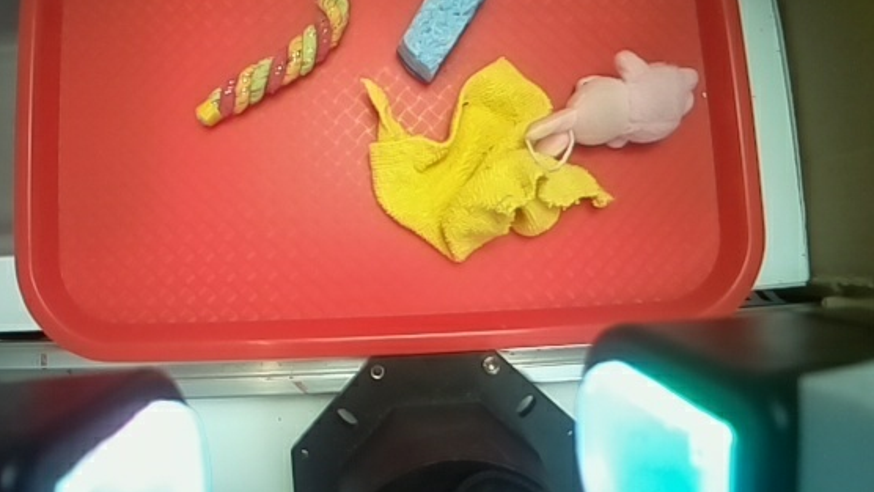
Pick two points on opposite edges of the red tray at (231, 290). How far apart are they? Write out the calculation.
Physical size: about 40.9 cm
Edge pixels: (19, 96), (747, 96)
Apparent size = 747 - 19 = 728 px
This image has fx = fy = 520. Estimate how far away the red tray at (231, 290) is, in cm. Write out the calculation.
Depth = focal length * physical size / apparent size = 520 * 40.9 / 728 = 29.2 cm
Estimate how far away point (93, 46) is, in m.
0.294
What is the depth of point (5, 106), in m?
0.294
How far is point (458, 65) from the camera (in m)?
0.297
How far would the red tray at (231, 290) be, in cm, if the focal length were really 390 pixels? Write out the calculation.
Depth = focal length * physical size / apparent size = 390 * 40.9 / 728 = 21.9 cm
